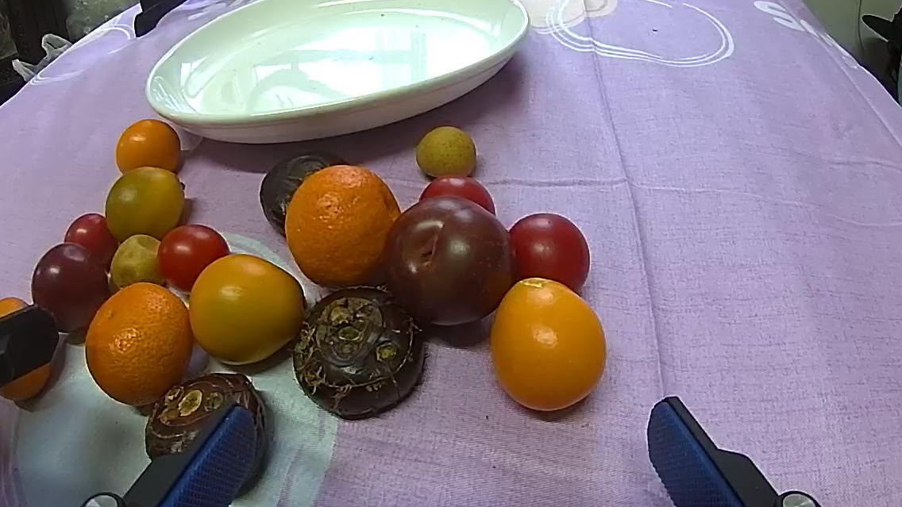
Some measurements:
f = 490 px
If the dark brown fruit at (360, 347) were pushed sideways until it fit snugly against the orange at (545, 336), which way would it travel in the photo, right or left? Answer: right
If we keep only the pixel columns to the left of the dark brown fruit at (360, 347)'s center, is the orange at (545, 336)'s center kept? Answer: no
